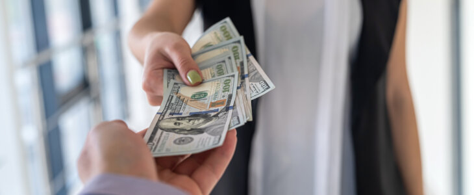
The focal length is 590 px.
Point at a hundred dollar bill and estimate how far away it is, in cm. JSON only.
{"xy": [193, 117], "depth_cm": 56.1}
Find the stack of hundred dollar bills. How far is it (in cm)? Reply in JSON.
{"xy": [210, 97], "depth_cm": 60.3}
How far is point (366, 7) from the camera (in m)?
0.875
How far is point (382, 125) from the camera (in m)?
0.894
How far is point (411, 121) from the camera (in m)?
0.845
